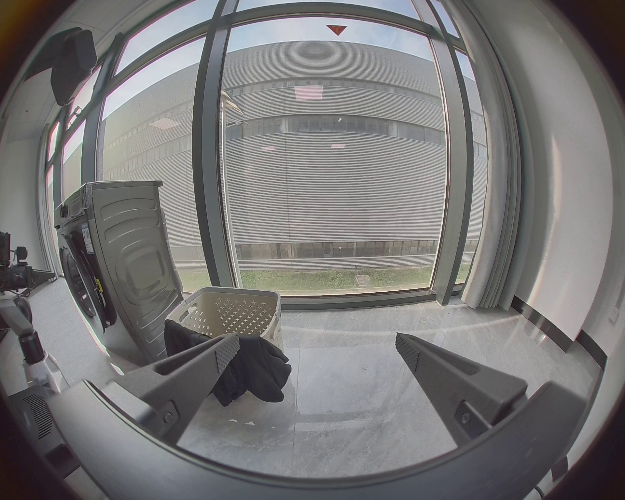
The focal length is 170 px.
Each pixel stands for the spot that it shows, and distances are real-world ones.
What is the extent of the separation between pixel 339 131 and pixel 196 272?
126.0 cm

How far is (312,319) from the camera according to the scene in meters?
0.952

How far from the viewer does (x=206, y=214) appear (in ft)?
2.515

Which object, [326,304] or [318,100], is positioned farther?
[326,304]

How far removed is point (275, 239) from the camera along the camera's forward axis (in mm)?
977

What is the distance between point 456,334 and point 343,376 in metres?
0.682

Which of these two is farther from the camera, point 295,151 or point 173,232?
point 173,232

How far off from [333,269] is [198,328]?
0.786 metres

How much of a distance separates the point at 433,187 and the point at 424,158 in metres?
0.193

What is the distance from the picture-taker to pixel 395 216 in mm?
942

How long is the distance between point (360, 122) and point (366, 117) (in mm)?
51

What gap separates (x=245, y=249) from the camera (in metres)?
0.993

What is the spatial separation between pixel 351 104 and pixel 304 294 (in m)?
1.179

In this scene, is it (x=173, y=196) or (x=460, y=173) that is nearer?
(x=460, y=173)

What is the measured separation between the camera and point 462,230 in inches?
31.32

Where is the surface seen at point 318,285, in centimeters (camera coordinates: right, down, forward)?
(3.4, 22.6, 107.8)

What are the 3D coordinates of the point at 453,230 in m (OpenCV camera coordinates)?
(0.871, -0.123, 0.859)

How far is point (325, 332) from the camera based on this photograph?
0.848 meters

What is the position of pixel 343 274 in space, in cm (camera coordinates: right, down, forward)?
(19.4, 15.1, 105.5)

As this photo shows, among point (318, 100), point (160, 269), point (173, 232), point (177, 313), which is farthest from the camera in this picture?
point (173, 232)

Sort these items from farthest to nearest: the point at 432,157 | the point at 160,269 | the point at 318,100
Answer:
the point at 432,157
the point at 318,100
the point at 160,269

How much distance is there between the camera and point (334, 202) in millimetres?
915

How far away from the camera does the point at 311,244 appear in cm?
98.9
